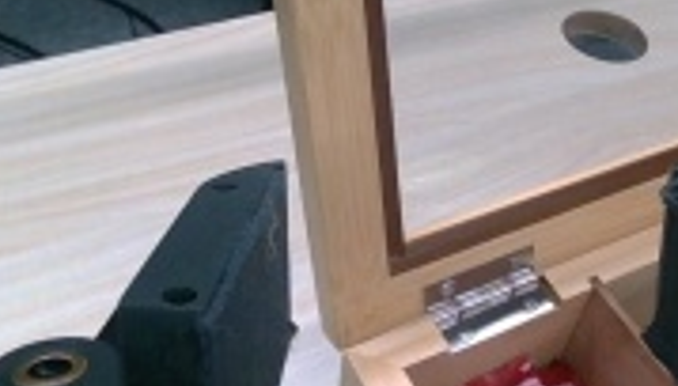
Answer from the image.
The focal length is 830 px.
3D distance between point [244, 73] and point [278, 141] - 0.05 meters
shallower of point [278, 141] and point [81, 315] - point [81, 315]
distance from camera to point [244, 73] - 0.42 meters
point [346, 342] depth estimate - 0.23 meters
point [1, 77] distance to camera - 0.41 meters
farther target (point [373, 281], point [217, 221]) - point [373, 281]
